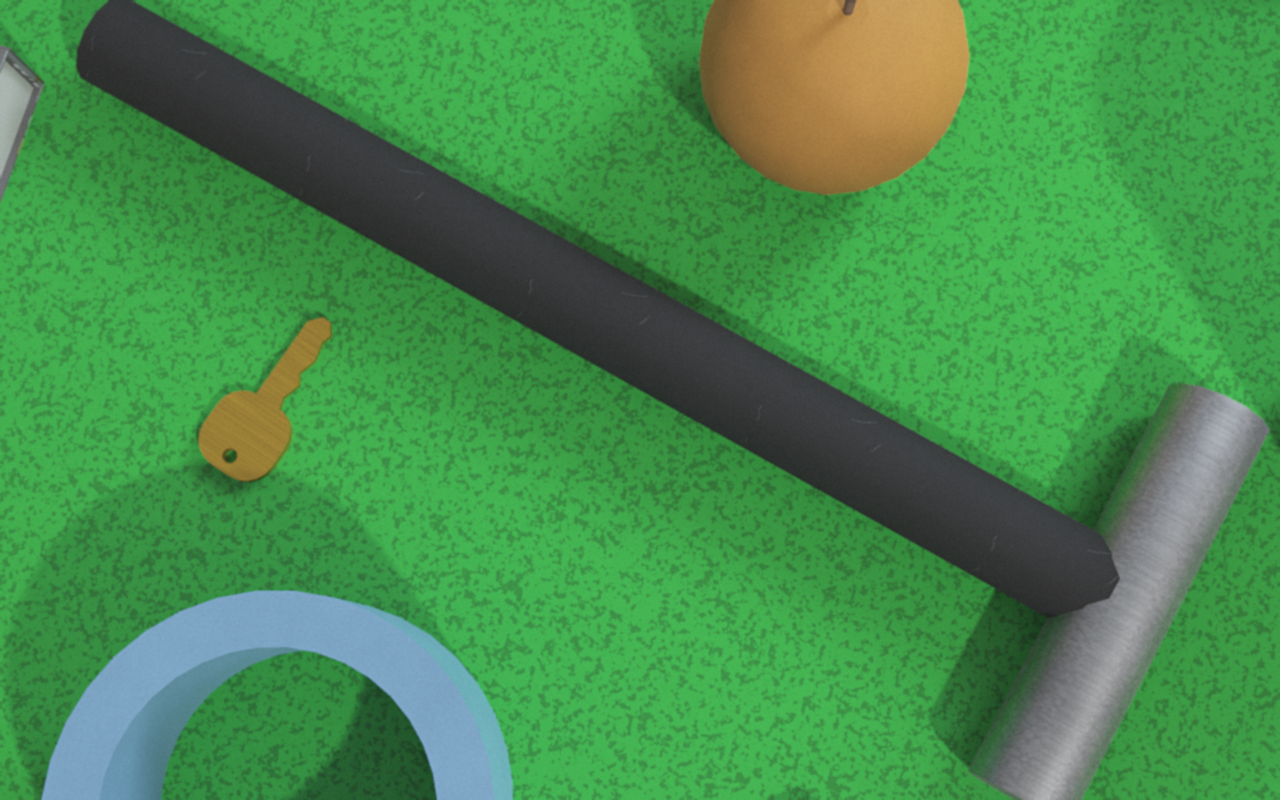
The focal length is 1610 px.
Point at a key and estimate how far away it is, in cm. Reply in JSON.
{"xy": [261, 413], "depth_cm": 41.9}
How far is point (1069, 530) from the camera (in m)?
0.393
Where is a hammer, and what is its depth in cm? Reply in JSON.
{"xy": [754, 397], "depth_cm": 39.7}
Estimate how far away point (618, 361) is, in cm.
40.3
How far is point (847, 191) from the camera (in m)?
0.404
